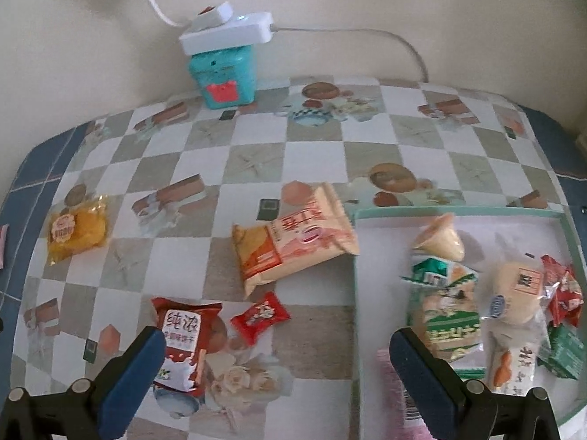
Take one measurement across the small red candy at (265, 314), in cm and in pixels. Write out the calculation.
Actual span ≈ 4.3 cm
Opposite edges: (238, 334), (281, 304)
Span in pixels = √((281 - 238)² + (334 - 304)²) = 52 px
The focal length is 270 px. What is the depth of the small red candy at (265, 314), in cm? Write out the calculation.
Depth = focal length · actual span / span in pixels = 270 · 4.3 / 52 = 22.3 cm
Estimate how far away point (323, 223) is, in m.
0.198
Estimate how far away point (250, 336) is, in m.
0.209
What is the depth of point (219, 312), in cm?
22.8
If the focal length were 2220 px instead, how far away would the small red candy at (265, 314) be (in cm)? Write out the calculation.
Depth = focal length · actual span / span in pixels = 2220 · 4.3 / 52 = 183.6 cm
